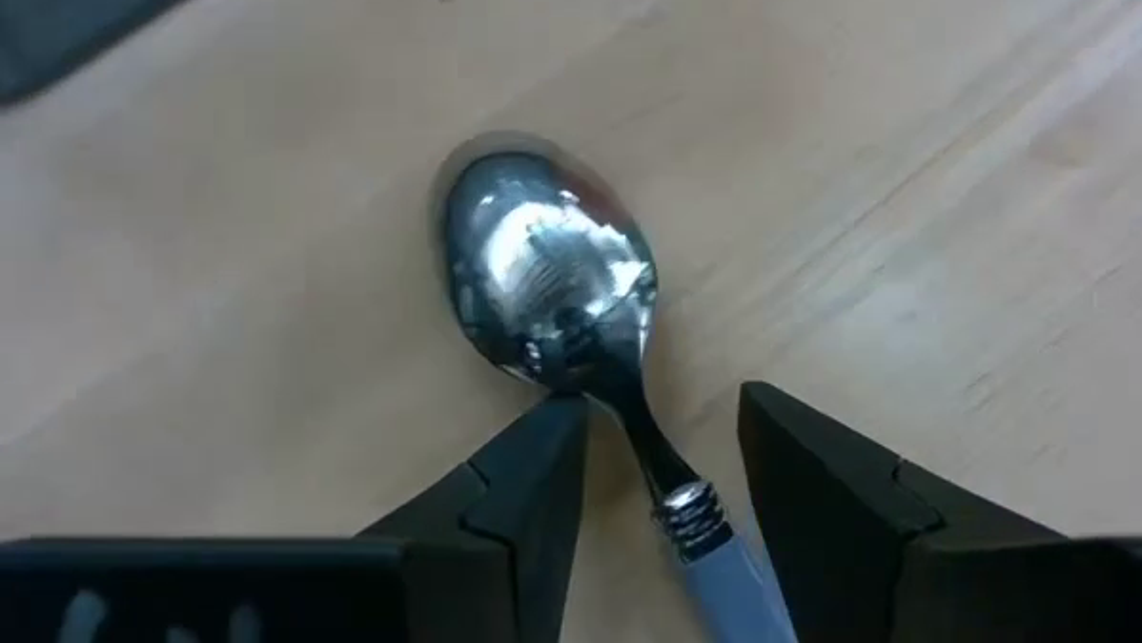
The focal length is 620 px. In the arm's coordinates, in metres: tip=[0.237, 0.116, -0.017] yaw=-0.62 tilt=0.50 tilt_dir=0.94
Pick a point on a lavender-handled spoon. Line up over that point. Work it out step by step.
Lavender-handled spoon: at (574, 319)
Spot straight below the gripper: (671, 413)
Gap right in the image: about -0.016 m
Gap up in the image: about 0.014 m
Image right, in the arm's axes = (cos(yaw), sin(yaw)) = (cos(-0.62), sin(-0.62)) = (0.814, -0.581)
Image up, in the arm's axes = (-sin(yaw), cos(yaw)) = (0.581, 0.814)
Move = gap right * image right + gap up * image up = -0.016 * (0.814, -0.581) + 0.014 * (0.581, 0.814) = (-0.005, 0.021) m
Target = tip + move = (0.237, 0.116) + (-0.005, 0.021) = (0.232, 0.137) m
Distance to move = sqrt((-0.005)^2 + 0.021^2) = 0.022 m
Lined up already (within 0.02 m)? 0.022 >= 0.02, so no
